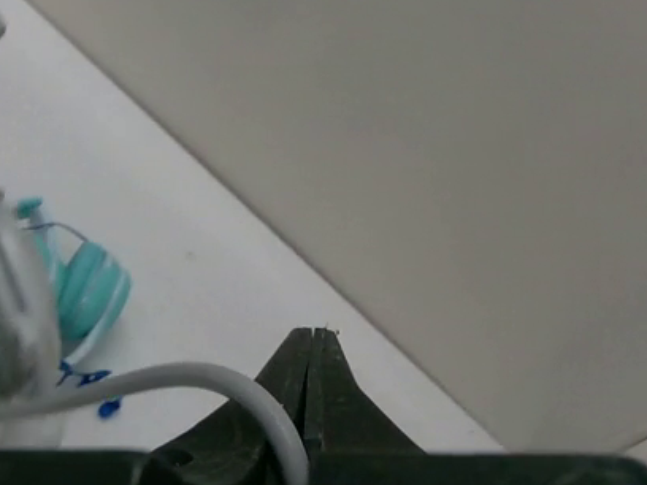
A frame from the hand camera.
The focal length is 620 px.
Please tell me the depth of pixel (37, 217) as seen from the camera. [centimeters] 54.7
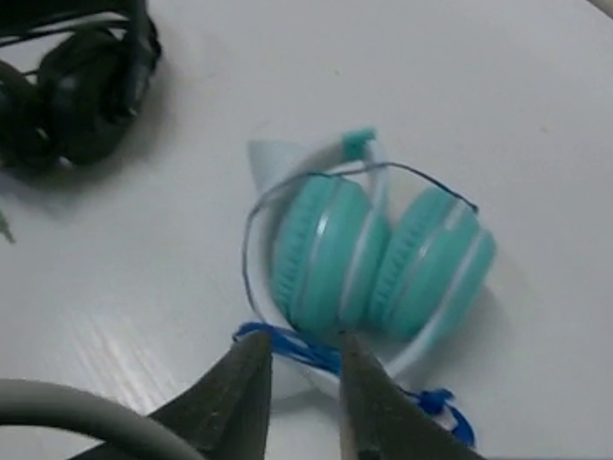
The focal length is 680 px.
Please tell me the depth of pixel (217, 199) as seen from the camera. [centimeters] 45.4
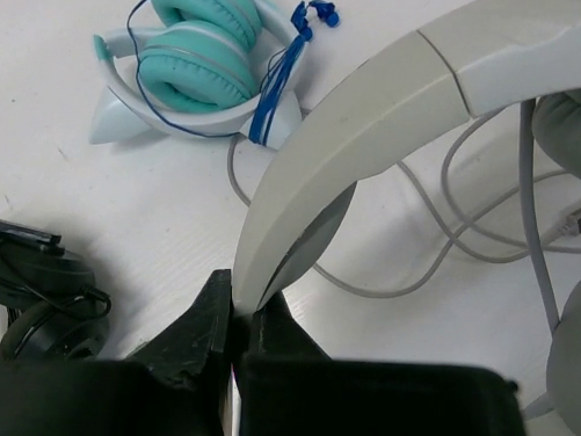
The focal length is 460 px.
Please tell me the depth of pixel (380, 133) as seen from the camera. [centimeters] 8.7
